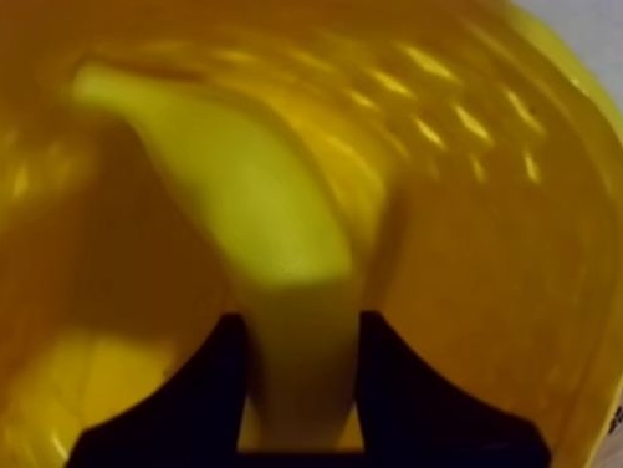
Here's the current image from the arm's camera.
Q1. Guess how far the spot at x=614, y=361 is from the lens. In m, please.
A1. 0.101 meters.

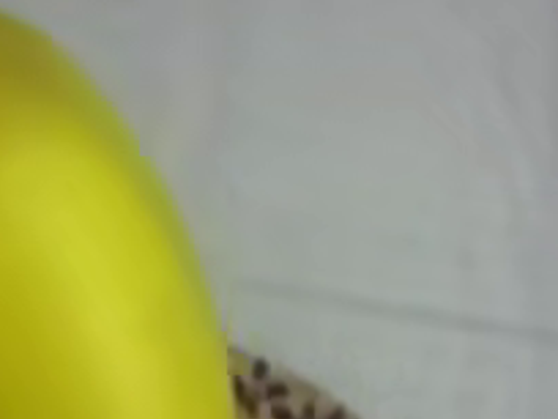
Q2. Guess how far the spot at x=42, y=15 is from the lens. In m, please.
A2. 0.354 meters.

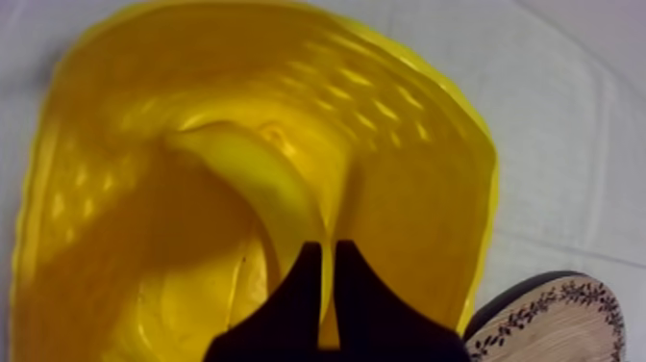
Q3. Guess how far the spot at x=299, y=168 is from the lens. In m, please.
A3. 0.242 meters.

